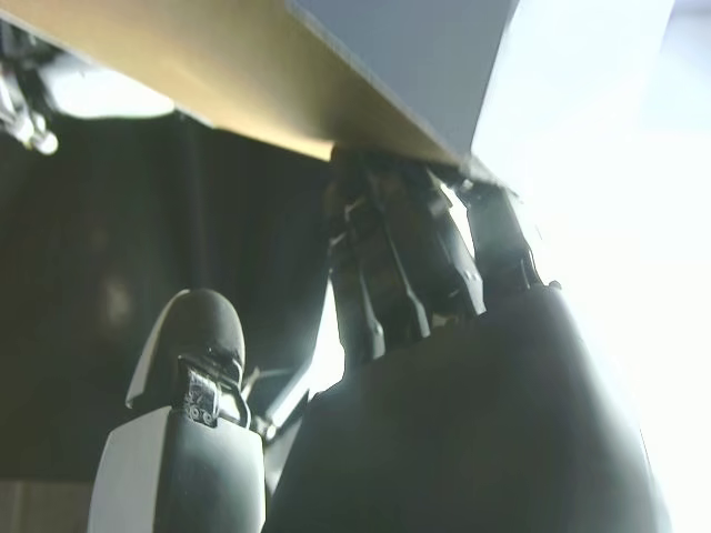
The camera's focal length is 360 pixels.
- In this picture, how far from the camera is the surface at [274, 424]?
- 50.7 centimeters
